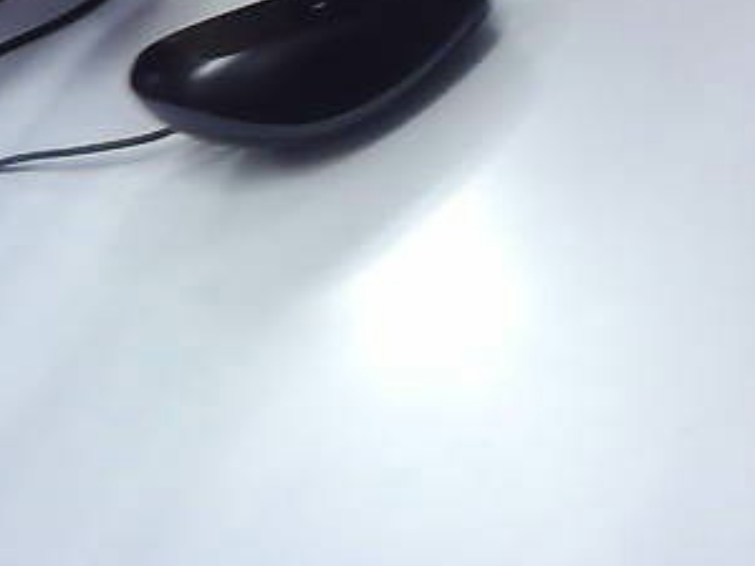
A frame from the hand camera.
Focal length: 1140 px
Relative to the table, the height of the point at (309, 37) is 0.039 m.
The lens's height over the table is 0.203 m.
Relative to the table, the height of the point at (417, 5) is 0.028 m.
